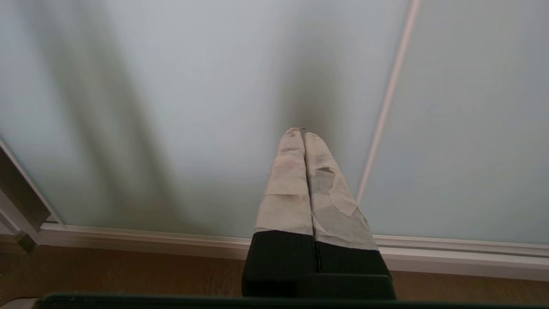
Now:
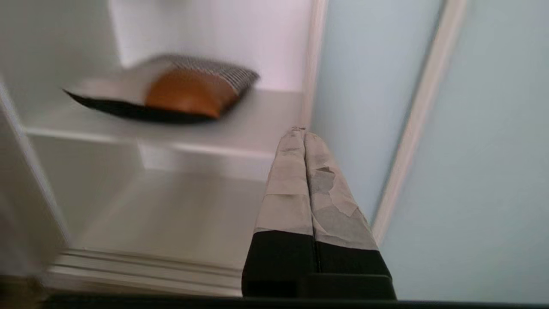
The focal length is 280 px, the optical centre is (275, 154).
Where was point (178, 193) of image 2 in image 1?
hidden
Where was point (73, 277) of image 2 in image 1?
[67, 233]
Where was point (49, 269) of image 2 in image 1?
[39, 226]
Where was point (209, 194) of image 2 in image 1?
hidden
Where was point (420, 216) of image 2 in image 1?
[450, 130]
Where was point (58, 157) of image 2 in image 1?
hidden
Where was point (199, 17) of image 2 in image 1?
out of view
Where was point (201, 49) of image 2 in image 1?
out of view
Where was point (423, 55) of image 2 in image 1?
out of view
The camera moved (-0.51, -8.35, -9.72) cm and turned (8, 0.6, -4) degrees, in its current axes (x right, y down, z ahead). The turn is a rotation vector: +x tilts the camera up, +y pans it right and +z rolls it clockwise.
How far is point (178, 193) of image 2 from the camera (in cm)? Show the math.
Same point in image 1: hidden, so can't triangulate
Estimated depth ≈ 112.0 cm
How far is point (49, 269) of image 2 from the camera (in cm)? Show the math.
Same point in image 1: (39, 226)
Lens distortion: small
With the camera's turn undone = (39, 226) rotated by (-8, -0.6, 4) degrees = (17, 252)
Parallax in x = 17 - 49 = -32 px
Pixels from centre = 17 - 275 = -258 px
Depth = (focal length × move right - pixels from centre × move ahead) / parallax = (280 × (-0.51) - (-258) × (-9.72)) / (-32) = (-142.8 - 2507.76) / (-32) = -2650.56 / (-32) = 82.8 cm
